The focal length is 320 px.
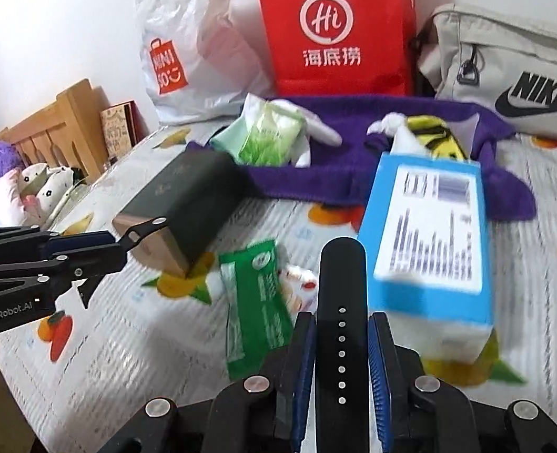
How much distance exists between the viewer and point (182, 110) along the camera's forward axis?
22.56 inches

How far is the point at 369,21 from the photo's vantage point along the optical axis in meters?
0.388

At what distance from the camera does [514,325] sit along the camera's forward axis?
178mm

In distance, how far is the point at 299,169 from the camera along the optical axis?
318 millimetres

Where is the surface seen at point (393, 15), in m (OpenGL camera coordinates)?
(0.146, 0.303, -0.366)

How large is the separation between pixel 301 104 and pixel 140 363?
418 millimetres

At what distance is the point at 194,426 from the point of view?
7.0cm

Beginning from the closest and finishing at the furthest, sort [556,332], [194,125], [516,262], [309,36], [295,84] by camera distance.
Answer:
[556,332] < [516,262] < [309,36] < [295,84] < [194,125]

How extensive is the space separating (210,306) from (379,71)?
40.2cm

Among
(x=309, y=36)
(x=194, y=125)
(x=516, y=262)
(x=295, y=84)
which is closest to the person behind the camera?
(x=516, y=262)

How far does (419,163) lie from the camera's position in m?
0.244

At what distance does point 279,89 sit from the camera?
1.795ft

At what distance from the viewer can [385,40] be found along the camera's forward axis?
15.62 inches

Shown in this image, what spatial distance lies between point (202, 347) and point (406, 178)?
0.204 m

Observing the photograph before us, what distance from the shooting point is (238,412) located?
69 mm

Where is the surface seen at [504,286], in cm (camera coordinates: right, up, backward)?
(17.3, -4.7, -20.4)

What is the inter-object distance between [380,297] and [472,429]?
11.6 centimetres

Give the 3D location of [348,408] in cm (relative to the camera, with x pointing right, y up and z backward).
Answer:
(2.3, -6.5, -10.1)

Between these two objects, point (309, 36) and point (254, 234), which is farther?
point (309, 36)

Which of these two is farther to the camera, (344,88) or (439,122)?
(344,88)

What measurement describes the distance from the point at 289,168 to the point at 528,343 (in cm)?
26.5

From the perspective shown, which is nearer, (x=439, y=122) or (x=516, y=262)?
(x=516, y=262)

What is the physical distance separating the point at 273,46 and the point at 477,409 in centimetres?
55.8
